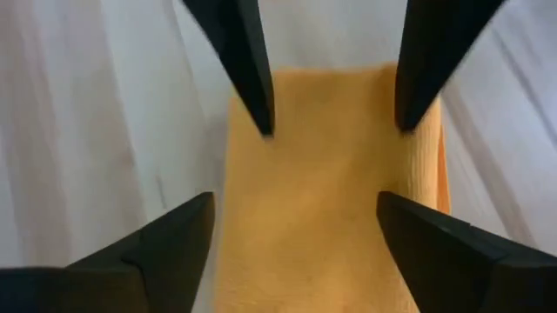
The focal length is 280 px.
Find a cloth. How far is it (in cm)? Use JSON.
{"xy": [306, 262], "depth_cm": 11.6}
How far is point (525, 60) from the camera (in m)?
0.159
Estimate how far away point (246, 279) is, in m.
0.117
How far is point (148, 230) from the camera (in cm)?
7.1
